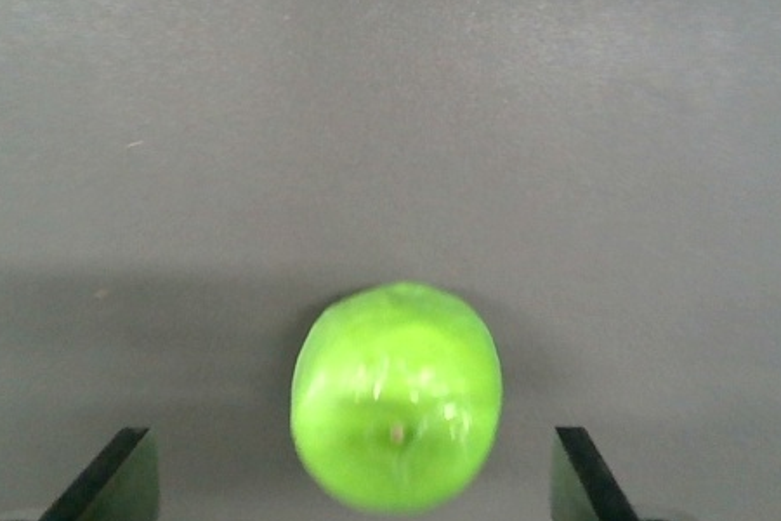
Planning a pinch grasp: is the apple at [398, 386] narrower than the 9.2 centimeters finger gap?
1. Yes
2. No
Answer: 1. Yes
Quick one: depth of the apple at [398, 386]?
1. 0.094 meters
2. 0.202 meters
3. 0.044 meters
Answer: 2. 0.202 meters
